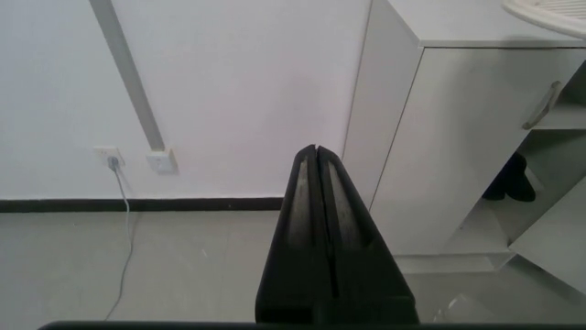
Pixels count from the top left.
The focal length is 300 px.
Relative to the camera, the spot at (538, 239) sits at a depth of 92.8 cm.
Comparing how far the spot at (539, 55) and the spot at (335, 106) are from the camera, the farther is the spot at (335, 106).
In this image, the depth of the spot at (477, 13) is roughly 53.0 cm.
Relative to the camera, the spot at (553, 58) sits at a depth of 48.5 cm.
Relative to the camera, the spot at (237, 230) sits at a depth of 121.1 cm.
